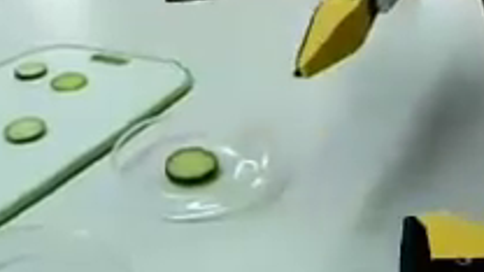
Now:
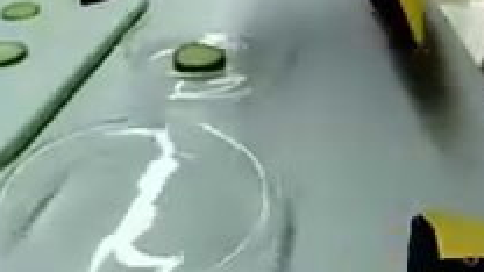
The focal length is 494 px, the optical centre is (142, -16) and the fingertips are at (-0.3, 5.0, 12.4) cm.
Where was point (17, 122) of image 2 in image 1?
[1, 201]
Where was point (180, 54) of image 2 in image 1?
[174, 159]
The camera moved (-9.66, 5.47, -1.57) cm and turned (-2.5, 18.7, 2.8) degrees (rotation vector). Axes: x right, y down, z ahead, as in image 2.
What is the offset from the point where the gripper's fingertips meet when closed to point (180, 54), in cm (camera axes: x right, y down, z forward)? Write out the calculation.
In image 1: (174, 159)
Lens distortion: small
Without the rotation = (174, 159) rotated by (2.5, -18.7, -2.8) degrees = (19, 142)
Disparity in x = 19 - 180 = -161 px
Pixels from centre = 19 - 142 = -123 px
Depth = (focal length · move right - pixels from centre · move ahead) / disparity = (494 · (-9.66) - (-123) · (-1.57)) / (-161) = (-4772.04 - 193.11) / (-161) = -4965.15 / (-161) = 30.8 cm
Right of the camera = (x - centre x) · depth / focal length = (180 - 142) · 30.8 / 494 = 2.4 cm
Down from the camera = (y - centre y) · depth / focal length = (54 - (-16)) · 30.8 / 494 = 4.4 cm
Offset = (right, down, depth) - fingertips = (2.4, 4.4, 30.8) - (-0.3, 5.0, 12.4) = (2.7, -0.6, 18.4) cm
Would the fingertips close on that exact spot? no
